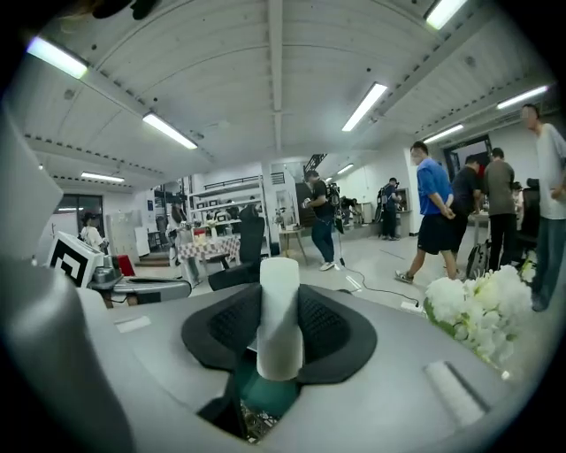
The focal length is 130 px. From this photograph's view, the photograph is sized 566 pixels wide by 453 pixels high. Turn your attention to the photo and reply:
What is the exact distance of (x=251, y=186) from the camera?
3.191m

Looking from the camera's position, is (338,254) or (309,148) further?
(309,148)

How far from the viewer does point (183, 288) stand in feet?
0.472

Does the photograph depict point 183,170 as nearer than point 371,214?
Yes

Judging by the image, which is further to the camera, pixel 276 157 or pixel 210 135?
pixel 276 157

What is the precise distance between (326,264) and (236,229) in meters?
2.526

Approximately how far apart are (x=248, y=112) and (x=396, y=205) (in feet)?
13.378

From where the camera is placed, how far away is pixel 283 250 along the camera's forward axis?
11.500ft

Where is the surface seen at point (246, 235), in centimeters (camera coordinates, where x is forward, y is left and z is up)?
(147.8, 40.8, -16.2)

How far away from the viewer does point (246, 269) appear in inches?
42.53

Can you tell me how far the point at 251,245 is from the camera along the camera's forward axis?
54.52 inches

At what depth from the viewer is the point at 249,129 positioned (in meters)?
2.458

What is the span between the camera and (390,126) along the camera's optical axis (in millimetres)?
2355

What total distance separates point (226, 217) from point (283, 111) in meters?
2.598

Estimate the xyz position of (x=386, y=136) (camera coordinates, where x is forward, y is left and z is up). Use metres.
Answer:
(2.829, -2.958, 2.401)

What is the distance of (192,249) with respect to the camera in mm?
1802

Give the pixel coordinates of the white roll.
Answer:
[279,314]

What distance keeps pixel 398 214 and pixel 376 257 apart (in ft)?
5.734
